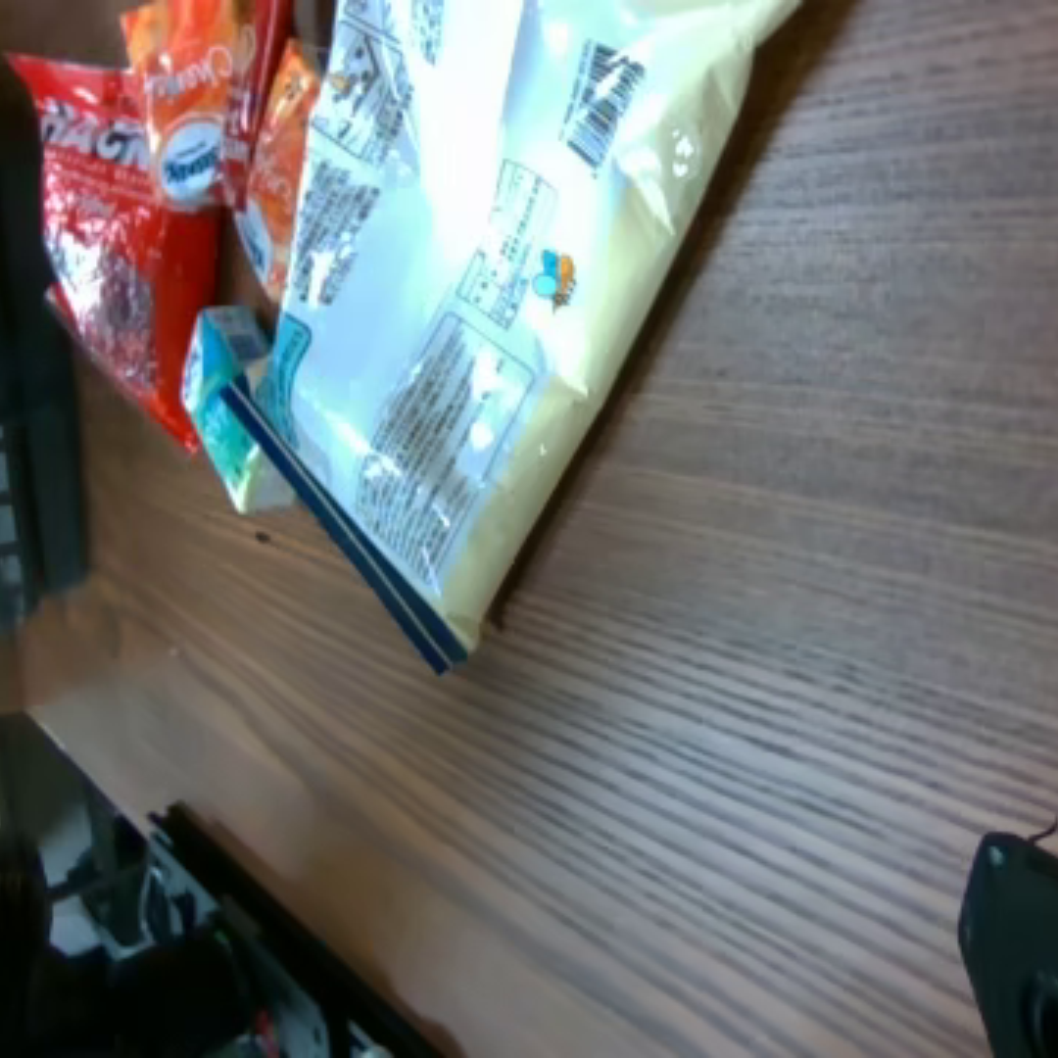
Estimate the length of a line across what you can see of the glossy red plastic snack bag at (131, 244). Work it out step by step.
True size ≈ 15.6 cm
Endpoints: (99, 70), (165, 428)
Size in pixels = √((165 − 99)² + (428 − 70)²) = 364 px
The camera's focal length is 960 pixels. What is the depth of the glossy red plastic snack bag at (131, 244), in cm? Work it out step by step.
Distance = focal length × true size ÷ size in pixels = 960 × 15.6 ÷ 364 = 41.1 cm
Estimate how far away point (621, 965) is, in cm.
30.6
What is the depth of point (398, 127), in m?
0.26
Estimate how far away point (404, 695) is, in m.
0.38
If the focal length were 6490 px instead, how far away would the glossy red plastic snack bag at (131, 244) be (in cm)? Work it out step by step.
Distance = focal length × true size ÷ size in pixels = 6490 × 15.6 ÷ 364 = 278.1 cm
